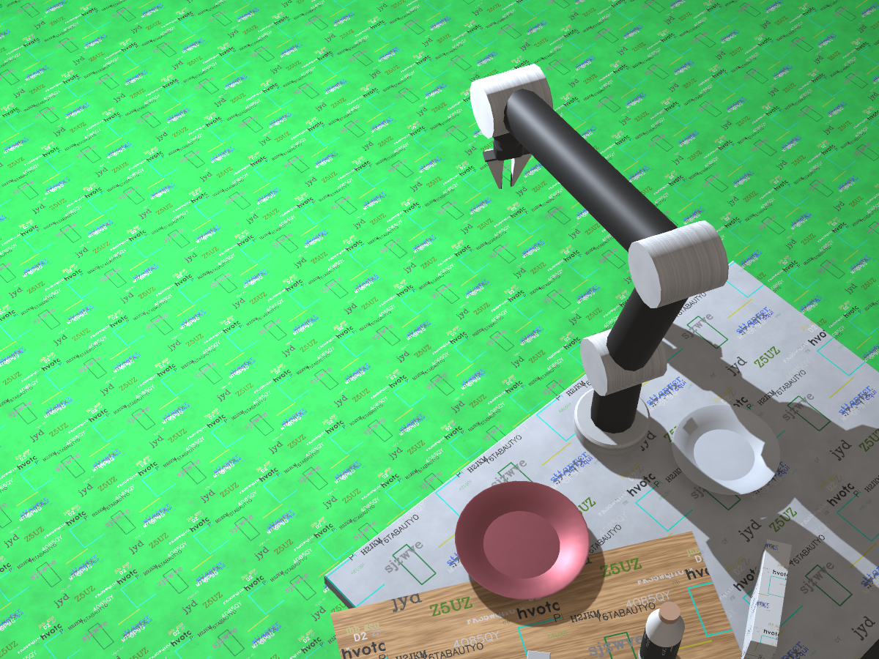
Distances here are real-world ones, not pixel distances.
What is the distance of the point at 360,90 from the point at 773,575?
233.1 centimetres

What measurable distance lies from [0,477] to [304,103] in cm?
136.1

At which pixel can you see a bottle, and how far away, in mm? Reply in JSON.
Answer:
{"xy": [662, 633], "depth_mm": 2271}

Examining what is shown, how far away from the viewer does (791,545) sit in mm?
2387

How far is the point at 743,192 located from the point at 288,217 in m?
1.197

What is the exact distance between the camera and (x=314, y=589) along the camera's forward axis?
338.5 cm

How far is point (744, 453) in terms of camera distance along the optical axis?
259.9 centimetres

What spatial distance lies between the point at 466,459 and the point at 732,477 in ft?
3.630

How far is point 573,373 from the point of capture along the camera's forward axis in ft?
12.282

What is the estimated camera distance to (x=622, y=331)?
7.668ft

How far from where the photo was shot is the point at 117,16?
176.47 inches

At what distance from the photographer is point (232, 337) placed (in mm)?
3794

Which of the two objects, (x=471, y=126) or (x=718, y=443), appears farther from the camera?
(x=471, y=126)

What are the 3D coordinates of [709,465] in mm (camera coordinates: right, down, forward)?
(448, 225, 2584)

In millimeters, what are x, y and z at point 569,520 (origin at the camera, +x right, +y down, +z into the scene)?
(209, 308, 2503)

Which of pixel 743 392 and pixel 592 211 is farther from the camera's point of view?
pixel 743 392

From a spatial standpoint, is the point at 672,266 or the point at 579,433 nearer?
the point at 672,266

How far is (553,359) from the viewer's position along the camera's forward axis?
12.365 ft
